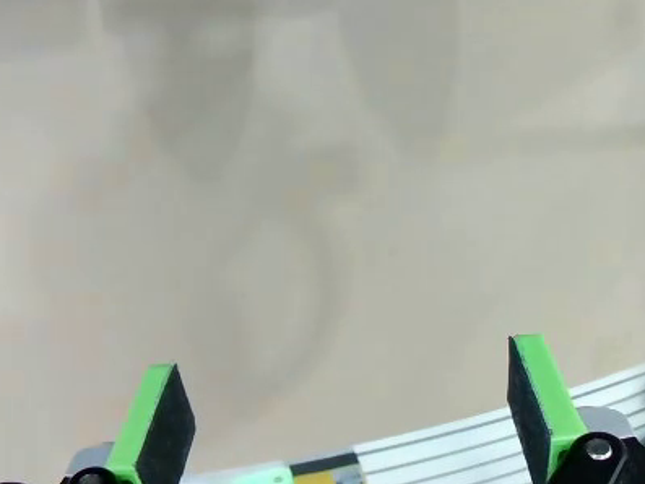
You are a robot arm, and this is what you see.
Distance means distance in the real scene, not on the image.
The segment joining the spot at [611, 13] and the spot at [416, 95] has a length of 17.0 cm.
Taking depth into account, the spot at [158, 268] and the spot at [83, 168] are 8.1 cm apart.
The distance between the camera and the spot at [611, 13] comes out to 38.0 cm.
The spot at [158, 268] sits 37.5 cm from the camera.
